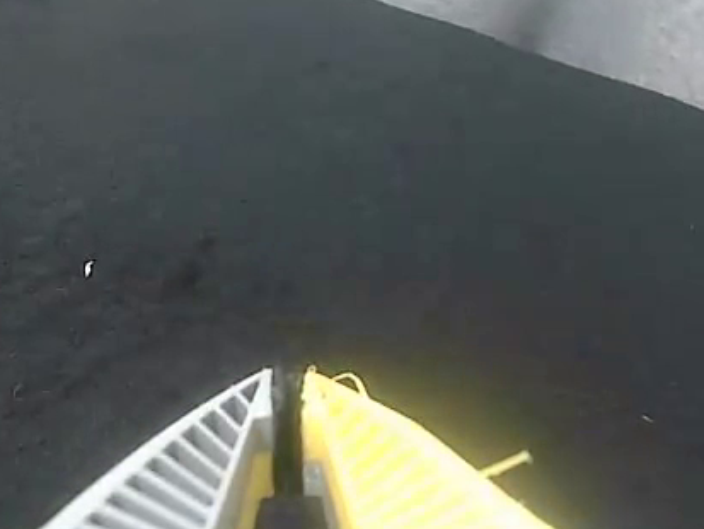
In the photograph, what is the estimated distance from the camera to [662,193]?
13.90 inches

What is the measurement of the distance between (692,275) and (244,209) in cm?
19.1

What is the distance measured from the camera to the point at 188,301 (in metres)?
0.296

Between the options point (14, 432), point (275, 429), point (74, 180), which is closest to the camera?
point (275, 429)

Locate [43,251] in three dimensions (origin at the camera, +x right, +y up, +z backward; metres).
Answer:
(-0.122, 0.005, -0.312)

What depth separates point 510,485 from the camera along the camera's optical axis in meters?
0.240

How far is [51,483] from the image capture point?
0.781 feet

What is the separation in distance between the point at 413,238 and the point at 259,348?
0.086m

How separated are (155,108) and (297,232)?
114 mm

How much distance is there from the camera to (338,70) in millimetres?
419

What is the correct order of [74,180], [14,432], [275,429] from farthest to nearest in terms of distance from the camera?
[74,180], [14,432], [275,429]

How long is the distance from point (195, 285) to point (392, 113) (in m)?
0.150

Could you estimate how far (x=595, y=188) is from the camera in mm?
355

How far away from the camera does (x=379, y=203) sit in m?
0.343

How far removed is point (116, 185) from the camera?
1.131 ft

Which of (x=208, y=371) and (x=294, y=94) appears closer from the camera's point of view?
(x=208, y=371)

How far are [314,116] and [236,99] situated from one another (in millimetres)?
42

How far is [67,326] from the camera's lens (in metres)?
0.284

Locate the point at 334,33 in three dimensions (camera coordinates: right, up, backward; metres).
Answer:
(-0.010, 0.133, -0.444)

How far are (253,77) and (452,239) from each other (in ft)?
0.507

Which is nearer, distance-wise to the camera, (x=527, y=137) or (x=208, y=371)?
(x=208, y=371)

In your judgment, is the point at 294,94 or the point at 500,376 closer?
the point at 500,376

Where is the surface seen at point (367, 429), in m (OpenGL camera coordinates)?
(0.002, -0.025, -0.119)
